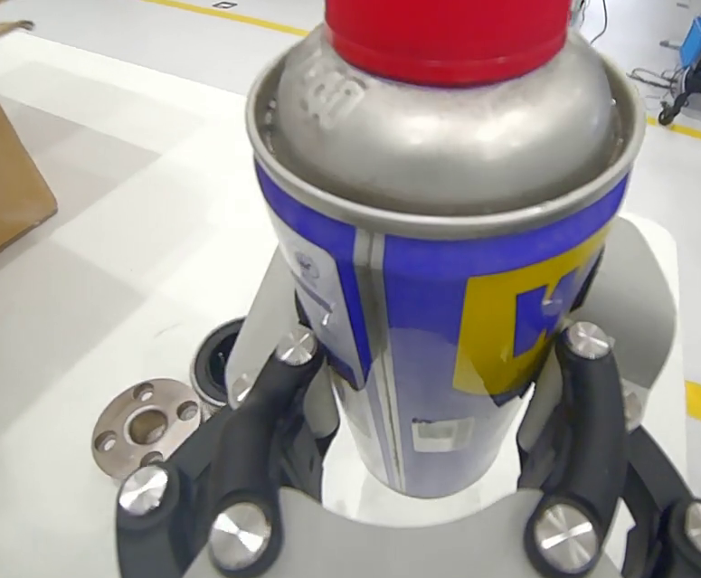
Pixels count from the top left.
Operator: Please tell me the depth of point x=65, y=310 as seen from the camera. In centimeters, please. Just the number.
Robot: 33.9
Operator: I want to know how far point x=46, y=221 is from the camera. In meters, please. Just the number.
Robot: 0.397
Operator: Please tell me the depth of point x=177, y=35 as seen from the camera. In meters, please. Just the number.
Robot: 2.197
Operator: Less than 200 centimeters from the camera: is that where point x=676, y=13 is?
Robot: Nope.
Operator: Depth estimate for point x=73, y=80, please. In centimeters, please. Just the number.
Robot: 55.5
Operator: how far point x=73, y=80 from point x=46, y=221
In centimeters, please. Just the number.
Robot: 27.1
